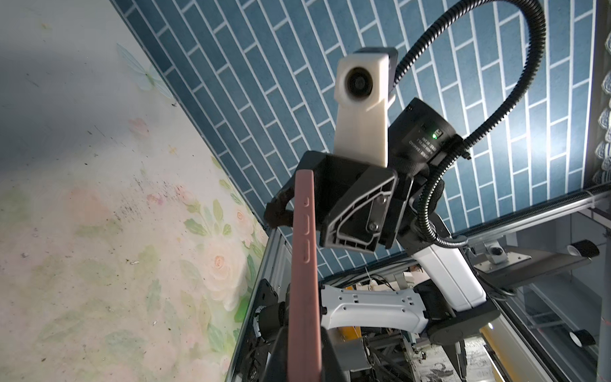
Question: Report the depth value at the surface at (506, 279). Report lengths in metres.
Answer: 0.572

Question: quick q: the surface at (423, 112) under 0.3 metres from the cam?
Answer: Yes

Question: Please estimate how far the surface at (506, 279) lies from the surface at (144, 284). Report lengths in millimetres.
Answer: 787

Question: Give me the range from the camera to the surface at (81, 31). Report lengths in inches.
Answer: 14.5

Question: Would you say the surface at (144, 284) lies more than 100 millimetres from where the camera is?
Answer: Yes

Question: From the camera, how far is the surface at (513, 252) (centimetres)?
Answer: 67.2

